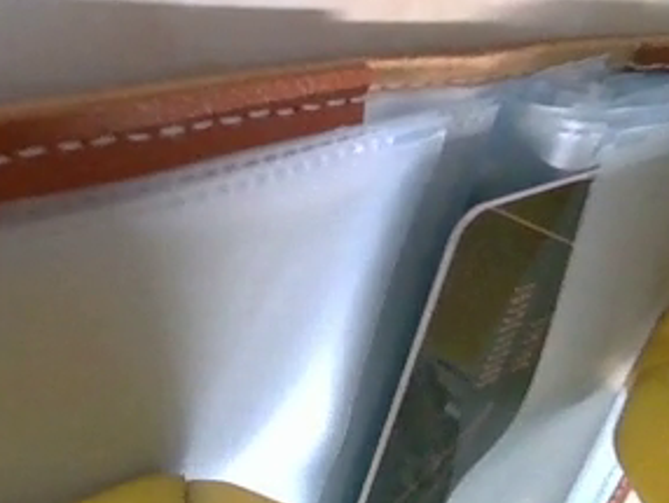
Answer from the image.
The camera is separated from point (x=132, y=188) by 7.4 cm.
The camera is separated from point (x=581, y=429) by 14.3 cm.
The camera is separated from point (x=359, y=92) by 8.5 cm.
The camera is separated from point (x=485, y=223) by 9.5 cm.
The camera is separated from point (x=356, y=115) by 8.6 cm.
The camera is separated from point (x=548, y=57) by 10.2 cm.
